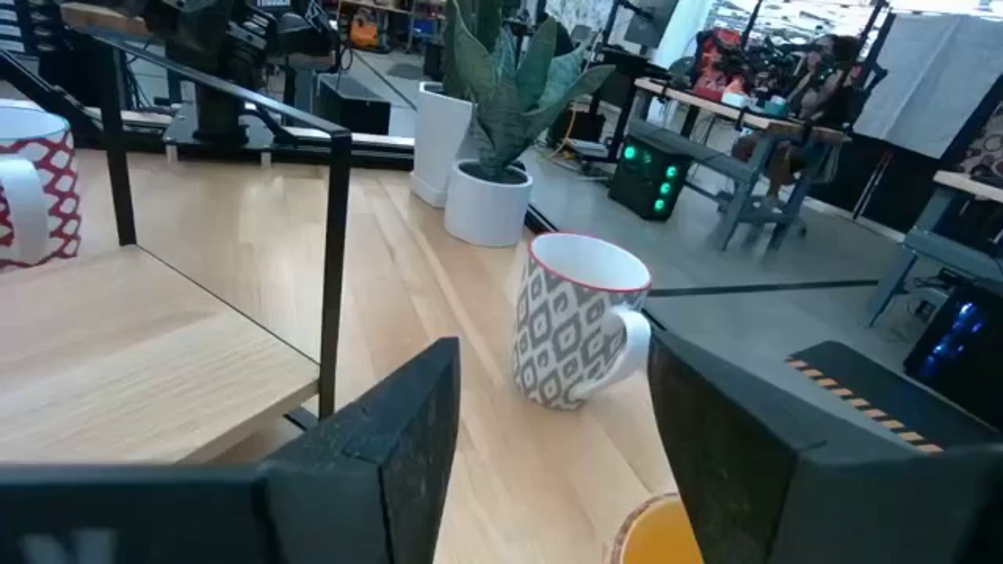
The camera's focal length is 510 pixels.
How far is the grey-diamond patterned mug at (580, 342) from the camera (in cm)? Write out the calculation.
Real span ≈ 12.3 cm
Opposite edges: (574, 407), (591, 237)
Apparent span = √((591 − 574)² + (407 − 237)²) = 171 px
Depth = focal length × real span ÷ apparent span = 510 × 12.3 ÷ 171 = 36.7 cm
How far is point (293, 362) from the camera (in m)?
0.286
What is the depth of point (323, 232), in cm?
52.3
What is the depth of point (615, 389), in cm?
39.6
